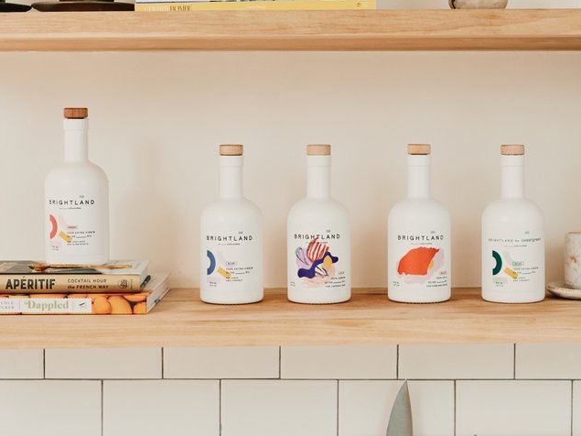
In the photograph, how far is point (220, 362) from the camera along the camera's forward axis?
142cm

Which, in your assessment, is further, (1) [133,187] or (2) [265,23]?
(1) [133,187]

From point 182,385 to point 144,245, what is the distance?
24cm

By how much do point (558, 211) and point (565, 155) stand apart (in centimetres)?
9

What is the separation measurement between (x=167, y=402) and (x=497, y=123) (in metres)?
0.73

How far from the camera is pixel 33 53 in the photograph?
1.38 meters

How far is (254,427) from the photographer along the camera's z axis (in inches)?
55.9

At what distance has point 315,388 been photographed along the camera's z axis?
55.9 inches

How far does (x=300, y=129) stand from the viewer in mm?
1396

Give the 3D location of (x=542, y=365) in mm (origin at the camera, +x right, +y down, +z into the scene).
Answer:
(426, 250, 1426)

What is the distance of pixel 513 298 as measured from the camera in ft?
4.06

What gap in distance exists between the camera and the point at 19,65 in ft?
4.52

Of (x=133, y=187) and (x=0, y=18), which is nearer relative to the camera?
(x=0, y=18)

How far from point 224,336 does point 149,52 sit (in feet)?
1.71

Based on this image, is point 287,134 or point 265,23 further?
point 287,134

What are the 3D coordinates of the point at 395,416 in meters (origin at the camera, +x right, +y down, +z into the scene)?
(0.17, 0.33, 1.38)

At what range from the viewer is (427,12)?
1140mm

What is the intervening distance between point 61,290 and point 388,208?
551mm

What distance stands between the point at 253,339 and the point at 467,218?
47 cm

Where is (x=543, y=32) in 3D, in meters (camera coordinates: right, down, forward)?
(0.35, -0.25, 1.14)

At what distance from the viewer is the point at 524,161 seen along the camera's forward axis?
134 centimetres
